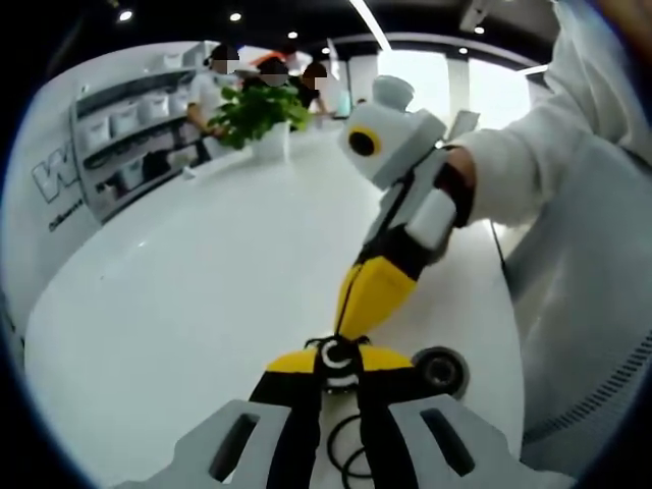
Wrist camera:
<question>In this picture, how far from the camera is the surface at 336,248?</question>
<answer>around 24.2 centimetres</answer>
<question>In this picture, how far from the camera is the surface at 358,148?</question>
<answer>around 15.4 centimetres</answer>
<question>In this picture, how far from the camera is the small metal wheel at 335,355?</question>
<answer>around 11.7 centimetres</answer>
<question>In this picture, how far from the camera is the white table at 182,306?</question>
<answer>around 18.3 centimetres</answer>
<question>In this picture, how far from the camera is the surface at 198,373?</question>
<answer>around 12.4 centimetres</answer>
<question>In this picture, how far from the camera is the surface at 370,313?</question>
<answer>around 10.8 centimetres</answer>
